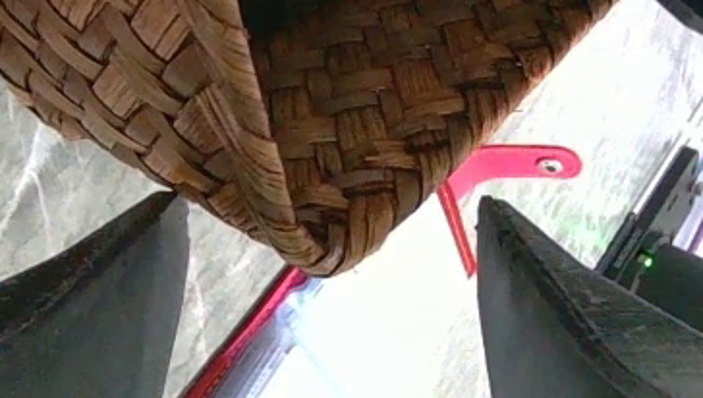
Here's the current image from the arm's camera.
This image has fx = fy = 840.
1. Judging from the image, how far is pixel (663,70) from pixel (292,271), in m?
Looks like 0.321 metres.
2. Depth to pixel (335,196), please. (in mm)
Approximately 143 millimetres.
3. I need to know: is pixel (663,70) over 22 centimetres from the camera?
yes
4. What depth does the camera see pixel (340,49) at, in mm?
I'd estimate 174 millimetres.
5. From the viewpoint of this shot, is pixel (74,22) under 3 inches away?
no
